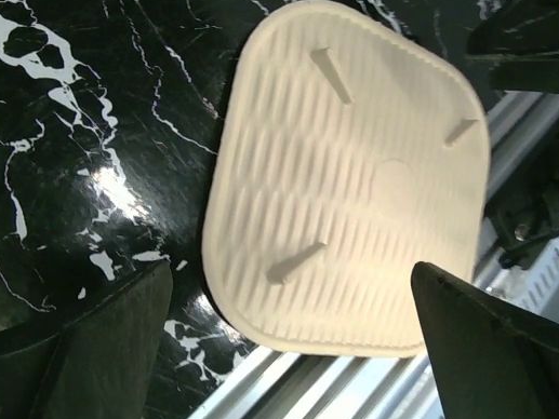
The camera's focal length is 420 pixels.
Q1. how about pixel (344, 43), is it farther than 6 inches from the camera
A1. yep

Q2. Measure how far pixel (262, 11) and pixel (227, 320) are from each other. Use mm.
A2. 166 millimetres

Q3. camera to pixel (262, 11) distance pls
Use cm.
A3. 23.1 centimetres

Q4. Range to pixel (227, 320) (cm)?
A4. 21.3 centimetres

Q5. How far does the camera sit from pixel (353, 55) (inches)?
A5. 9.4 inches

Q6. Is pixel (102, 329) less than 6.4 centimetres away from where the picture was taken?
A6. nope

